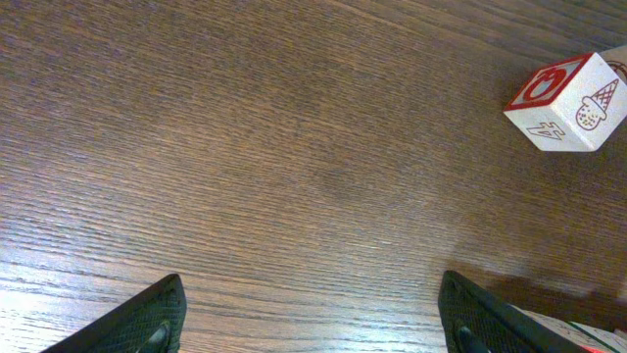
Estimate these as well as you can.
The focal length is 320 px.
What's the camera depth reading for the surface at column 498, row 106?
16.0 cm
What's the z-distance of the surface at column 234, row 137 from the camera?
14.6 cm
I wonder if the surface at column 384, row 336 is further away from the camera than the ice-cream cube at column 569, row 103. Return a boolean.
true
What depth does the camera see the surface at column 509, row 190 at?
16.5 cm
